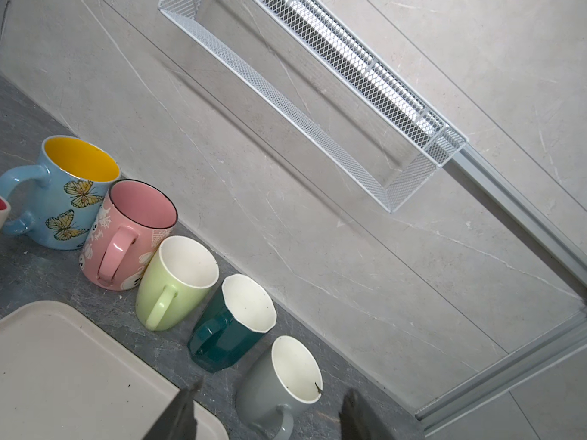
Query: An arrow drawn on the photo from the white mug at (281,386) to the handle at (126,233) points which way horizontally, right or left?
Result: left
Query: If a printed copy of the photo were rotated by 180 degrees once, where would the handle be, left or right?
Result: right
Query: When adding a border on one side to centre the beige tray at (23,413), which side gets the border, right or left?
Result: left
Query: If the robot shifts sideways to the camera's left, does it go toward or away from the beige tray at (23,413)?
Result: toward
